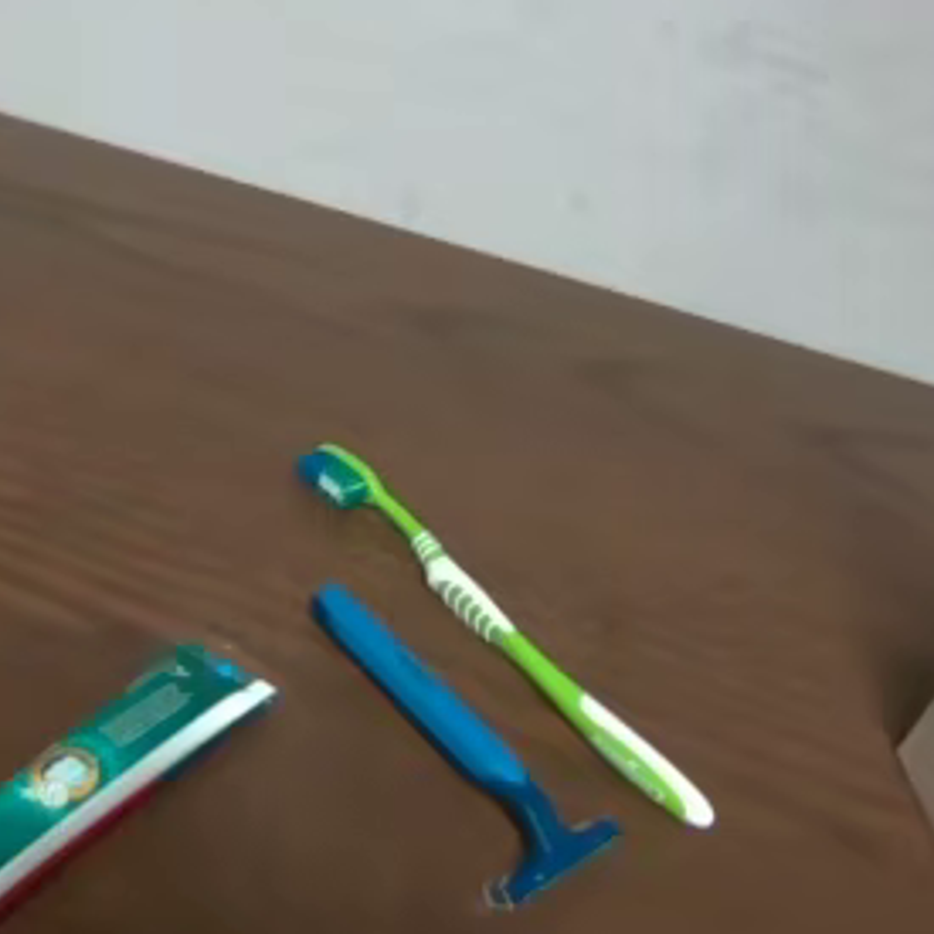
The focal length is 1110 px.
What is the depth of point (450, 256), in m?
0.60
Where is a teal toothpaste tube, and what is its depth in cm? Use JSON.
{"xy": [195, 697], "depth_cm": 29.5}
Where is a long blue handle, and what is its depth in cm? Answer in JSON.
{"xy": [467, 738], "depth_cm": 30.1}
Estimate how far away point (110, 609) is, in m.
0.33
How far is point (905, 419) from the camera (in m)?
0.57
